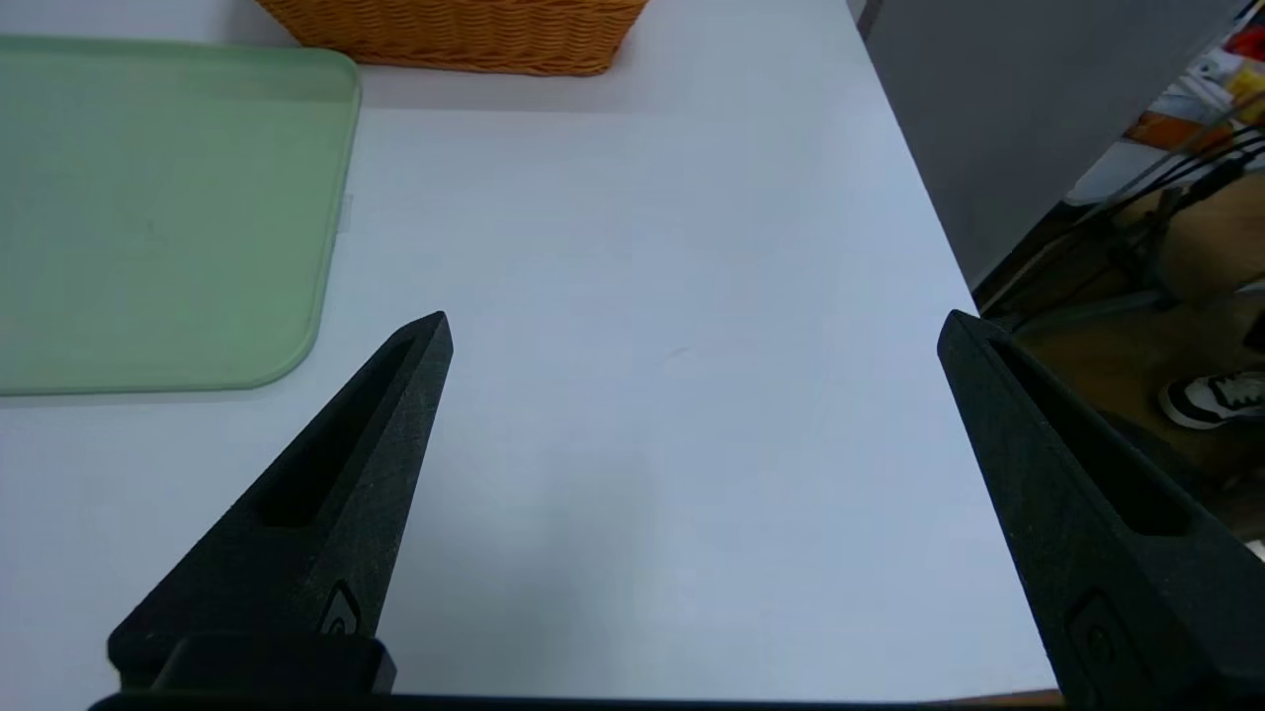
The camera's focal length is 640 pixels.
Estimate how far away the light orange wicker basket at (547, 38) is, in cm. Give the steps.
Actual size ≈ 22.6 cm
Edge pixels: (295, 37), (623, 37)
Apparent size = 623 − 295 = 328 px
Depth = focal length × actual size / apparent size = 640 × 22.6 / 328 = 44.1 cm
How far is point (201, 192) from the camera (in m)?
0.388
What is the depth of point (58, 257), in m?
0.354
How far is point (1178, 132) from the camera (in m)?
0.901
